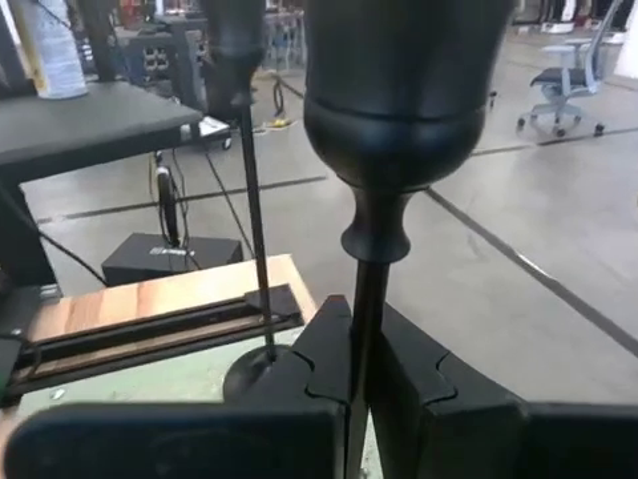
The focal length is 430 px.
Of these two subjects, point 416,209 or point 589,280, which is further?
point 416,209

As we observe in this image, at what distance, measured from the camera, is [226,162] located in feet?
10.767

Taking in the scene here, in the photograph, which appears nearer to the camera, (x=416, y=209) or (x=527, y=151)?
(x=416, y=209)

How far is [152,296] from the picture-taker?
1.931 ft

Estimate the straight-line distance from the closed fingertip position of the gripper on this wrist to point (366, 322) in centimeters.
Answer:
2.3

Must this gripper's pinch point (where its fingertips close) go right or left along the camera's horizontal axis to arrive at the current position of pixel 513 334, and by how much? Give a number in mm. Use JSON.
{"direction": "right", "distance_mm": 757}

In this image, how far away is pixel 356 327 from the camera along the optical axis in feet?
0.285

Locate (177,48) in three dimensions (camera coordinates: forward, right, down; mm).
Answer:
(3255, -1070, -1442)

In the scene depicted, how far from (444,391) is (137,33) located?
3738 mm

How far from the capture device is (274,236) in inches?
94.04

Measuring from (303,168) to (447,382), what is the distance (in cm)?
317.1

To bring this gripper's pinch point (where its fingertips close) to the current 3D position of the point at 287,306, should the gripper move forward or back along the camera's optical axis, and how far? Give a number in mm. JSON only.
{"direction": "forward", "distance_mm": 440}

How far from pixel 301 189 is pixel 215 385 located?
2.632 m

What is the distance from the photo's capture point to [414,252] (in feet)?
7.318

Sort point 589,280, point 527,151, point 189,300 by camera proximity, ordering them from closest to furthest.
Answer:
point 189,300 → point 589,280 → point 527,151

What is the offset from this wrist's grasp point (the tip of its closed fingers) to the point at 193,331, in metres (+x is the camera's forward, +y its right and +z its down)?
(0.408, -0.160, 0.092)

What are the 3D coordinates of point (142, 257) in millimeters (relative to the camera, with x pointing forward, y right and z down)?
(1818, -744, 76)

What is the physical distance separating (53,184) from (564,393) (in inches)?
129.38

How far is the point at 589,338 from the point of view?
5.484ft

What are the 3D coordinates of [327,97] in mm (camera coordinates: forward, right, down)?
(70, 1, -23)

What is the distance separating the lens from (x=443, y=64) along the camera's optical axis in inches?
2.49

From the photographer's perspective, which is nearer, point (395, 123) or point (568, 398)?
point (395, 123)

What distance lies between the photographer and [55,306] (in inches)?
22.47

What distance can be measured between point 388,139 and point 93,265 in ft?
7.897

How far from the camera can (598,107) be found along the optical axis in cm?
412.7

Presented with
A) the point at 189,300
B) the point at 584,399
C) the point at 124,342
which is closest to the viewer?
the point at 124,342

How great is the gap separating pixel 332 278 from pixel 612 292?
1.234 meters
